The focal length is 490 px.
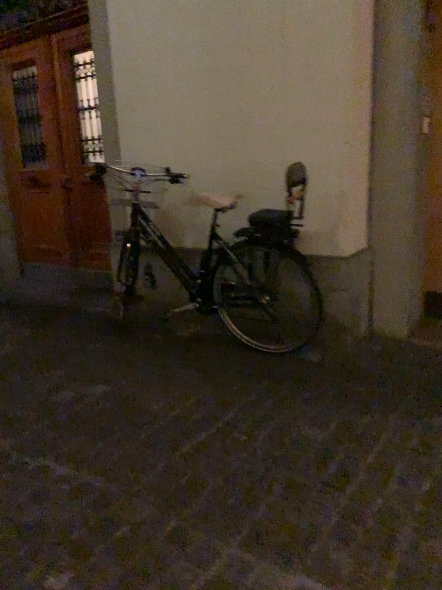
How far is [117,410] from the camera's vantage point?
2.32 meters

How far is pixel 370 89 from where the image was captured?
275cm

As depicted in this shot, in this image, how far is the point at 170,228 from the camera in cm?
334

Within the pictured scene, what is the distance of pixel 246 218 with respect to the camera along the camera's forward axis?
2.80 m

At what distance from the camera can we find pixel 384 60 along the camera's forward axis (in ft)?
8.71

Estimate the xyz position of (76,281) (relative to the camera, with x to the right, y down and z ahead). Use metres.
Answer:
(-1.32, -0.07, 4.47)

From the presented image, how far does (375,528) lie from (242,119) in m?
2.21

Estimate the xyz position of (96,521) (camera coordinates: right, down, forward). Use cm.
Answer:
(-41, 77, 162)

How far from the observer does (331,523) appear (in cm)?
158

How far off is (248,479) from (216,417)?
0.46 metres

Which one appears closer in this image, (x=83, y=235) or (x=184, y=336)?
(x=184, y=336)

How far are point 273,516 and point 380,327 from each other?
1684 millimetres

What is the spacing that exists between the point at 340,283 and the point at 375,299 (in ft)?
0.85

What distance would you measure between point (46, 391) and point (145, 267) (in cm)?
132

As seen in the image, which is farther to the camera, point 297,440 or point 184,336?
point 184,336

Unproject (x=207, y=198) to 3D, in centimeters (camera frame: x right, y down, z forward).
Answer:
(-7, -50, 269)

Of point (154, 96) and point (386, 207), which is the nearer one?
point (386, 207)

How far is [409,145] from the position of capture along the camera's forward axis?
111 inches

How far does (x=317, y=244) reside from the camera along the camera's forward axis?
9.04 feet

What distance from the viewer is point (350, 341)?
116 inches

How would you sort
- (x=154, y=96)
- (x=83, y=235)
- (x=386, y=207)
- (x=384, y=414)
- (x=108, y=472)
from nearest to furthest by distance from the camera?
1. (x=108, y=472)
2. (x=384, y=414)
3. (x=386, y=207)
4. (x=154, y=96)
5. (x=83, y=235)

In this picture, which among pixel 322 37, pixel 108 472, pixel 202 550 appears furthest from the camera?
pixel 322 37

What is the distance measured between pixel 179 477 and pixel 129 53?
2.68 meters
